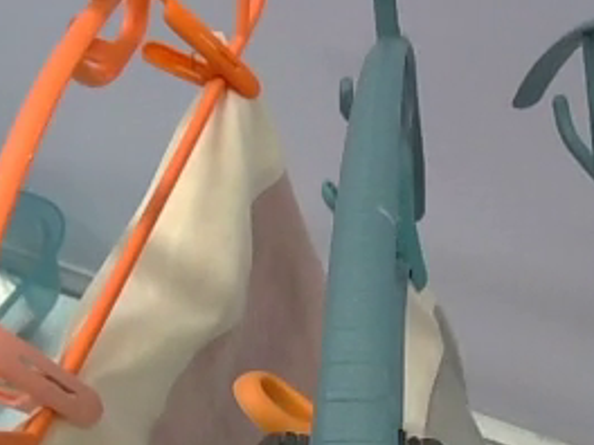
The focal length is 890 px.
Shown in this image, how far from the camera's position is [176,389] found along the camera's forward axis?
0.373 meters

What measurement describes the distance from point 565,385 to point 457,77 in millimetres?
256

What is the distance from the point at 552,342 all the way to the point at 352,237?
50.0cm

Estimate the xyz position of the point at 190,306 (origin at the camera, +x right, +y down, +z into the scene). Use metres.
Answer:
(-0.046, 0.037, 0.387)

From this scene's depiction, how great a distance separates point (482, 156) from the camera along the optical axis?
1.819 feet

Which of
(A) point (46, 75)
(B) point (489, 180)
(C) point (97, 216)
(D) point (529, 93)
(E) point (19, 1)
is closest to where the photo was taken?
(A) point (46, 75)

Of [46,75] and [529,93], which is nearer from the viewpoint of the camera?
[46,75]

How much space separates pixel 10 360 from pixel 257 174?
17.4cm

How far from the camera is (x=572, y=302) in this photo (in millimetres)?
589

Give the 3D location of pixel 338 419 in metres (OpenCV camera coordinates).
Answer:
(0.006, 0.028, 0.126)

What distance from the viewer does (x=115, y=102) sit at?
27.57 inches

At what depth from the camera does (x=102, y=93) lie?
705 mm

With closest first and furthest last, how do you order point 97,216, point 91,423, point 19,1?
point 91,423 → point 19,1 → point 97,216

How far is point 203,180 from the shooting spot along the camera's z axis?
406mm

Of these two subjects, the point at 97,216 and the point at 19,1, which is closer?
the point at 19,1

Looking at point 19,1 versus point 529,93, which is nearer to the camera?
point 529,93

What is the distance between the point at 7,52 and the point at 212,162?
39.6cm

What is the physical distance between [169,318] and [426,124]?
251 millimetres

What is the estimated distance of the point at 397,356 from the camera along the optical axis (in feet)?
0.449

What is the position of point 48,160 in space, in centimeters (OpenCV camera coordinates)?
(-21.6, -5.2, 80.0)

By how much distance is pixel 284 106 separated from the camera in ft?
2.021

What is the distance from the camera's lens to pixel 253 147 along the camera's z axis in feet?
1.388

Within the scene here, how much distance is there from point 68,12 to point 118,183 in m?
0.152
